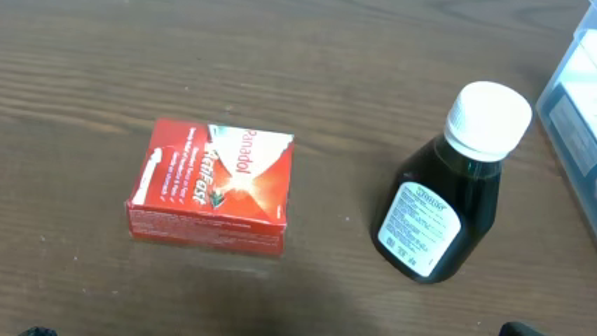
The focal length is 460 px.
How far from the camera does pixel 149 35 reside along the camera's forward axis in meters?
0.395

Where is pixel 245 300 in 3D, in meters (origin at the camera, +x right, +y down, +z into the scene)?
(-0.028, 0.070, 0.235)

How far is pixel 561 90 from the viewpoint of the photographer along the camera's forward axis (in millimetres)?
359

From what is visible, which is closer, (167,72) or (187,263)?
(187,263)

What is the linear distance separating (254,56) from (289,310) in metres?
0.234

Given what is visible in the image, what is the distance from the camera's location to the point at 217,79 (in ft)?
1.195

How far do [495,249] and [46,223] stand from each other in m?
0.266

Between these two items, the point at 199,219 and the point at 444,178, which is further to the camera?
the point at 199,219

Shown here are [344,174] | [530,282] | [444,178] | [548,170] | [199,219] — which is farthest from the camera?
[548,170]

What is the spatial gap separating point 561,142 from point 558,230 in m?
0.082

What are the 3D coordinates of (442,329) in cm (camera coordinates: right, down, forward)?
(7.5, 8.5, 24.0)

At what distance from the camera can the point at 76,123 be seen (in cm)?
30.8

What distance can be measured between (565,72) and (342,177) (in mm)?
193

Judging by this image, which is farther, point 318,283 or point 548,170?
point 548,170

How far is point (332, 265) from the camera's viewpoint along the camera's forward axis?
0.846 feet

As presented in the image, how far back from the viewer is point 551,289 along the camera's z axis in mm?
268

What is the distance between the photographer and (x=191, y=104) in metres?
0.338

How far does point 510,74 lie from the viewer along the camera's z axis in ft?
1.395

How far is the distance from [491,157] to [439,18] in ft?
1.081

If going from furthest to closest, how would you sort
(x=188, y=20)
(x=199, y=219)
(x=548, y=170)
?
(x=188, y=20)
(x=548, y=170)
(x=199, y=219)

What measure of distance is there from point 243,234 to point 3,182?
15.4 centimetres

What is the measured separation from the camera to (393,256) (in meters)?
0.259

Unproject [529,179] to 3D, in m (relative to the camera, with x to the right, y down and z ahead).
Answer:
(0.162, 0.009, 0.331)
